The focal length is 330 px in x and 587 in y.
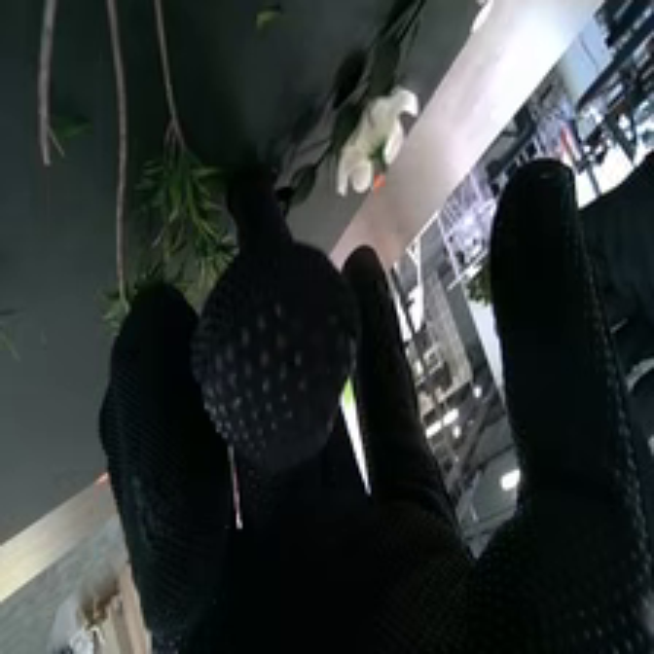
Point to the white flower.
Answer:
(375, 138)

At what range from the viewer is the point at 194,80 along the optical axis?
0.323 ft
